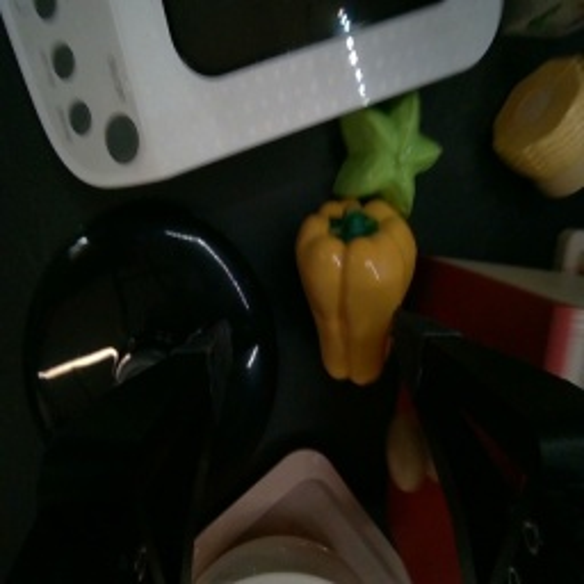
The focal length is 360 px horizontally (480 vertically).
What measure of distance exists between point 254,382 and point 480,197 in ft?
0.457

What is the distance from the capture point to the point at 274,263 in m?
0.175

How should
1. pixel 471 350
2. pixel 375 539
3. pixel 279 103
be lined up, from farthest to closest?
pixel 375 539
pixel 279 103
pixel 471 350

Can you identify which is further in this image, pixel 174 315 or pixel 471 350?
pixel 174 315

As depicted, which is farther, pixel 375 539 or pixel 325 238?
pixel 375 539

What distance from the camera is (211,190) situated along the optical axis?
165 mm

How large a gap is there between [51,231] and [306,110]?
0.117 meters

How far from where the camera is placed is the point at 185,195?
6.44 inches

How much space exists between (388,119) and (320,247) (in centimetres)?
5.3

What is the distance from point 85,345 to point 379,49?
0.514 ft

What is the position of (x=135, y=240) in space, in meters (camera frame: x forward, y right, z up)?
(0.156, -0.069, 0.016)

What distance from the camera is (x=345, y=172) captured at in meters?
0.170

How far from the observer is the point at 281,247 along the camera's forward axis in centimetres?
17.5

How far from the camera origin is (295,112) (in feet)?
0.456

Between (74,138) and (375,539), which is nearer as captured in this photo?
(74,138)

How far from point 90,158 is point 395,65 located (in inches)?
4.77

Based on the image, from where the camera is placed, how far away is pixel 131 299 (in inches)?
6.23

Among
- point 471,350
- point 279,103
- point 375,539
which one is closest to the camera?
point 471,350

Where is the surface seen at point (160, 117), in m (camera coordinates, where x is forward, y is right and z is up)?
(0.127, -0.047, 0.046)

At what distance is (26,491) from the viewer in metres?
0.168

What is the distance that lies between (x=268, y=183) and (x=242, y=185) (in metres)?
0.012

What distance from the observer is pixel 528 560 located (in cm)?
7.5

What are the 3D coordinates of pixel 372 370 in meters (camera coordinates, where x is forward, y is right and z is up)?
(0.160, 0.035, -0.027)
